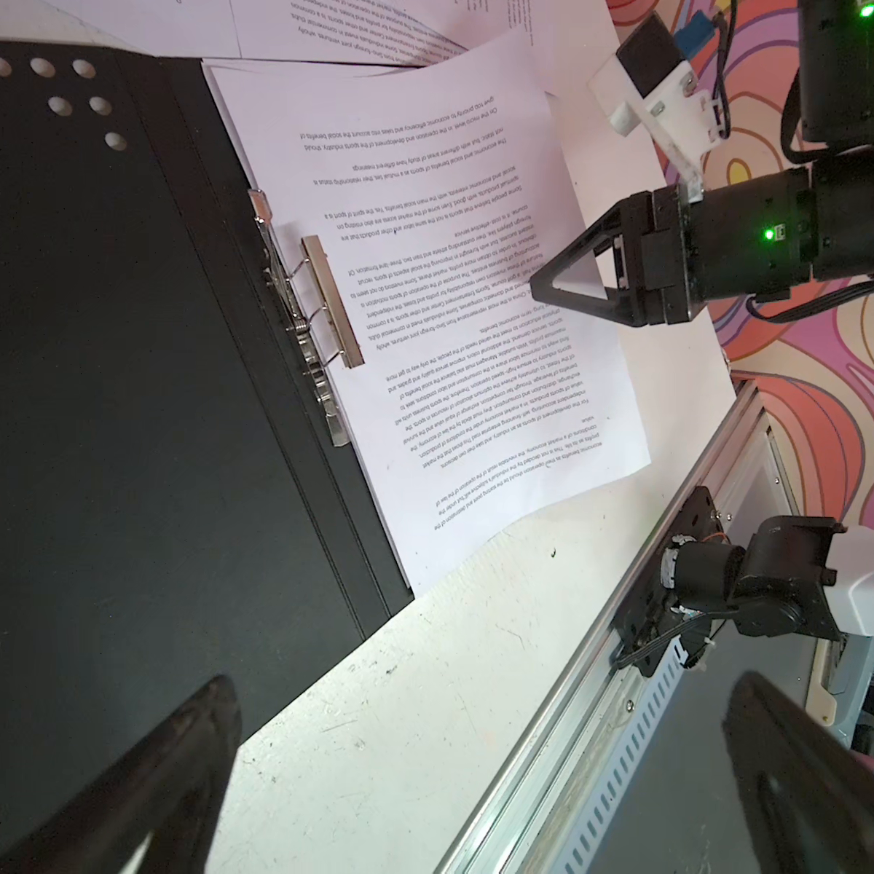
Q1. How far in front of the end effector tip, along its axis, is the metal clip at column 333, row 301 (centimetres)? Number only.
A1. 21.2

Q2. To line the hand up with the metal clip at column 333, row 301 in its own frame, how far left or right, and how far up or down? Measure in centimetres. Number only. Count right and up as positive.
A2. -7.8, 2.6

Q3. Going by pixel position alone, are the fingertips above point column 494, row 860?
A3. yes

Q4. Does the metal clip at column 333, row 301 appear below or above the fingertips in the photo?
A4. above

